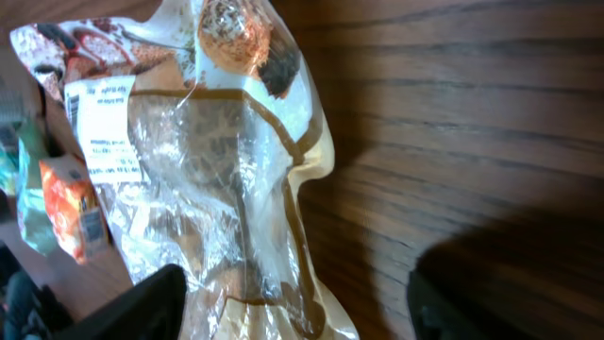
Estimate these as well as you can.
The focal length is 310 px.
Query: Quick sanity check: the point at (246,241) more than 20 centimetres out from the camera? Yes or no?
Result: no
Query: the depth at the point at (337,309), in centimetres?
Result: Roughly 10.5 centimetres from the viewpoint.
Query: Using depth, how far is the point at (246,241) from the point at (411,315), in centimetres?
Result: Just about 5.6 centimetres.
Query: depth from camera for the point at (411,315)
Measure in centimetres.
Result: It's 9.3 centimetres away.
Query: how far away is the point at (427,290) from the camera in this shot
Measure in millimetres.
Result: The camera is 80 millimetres from the point at (427,290).
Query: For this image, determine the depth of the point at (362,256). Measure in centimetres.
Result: 10.4 centimetres.
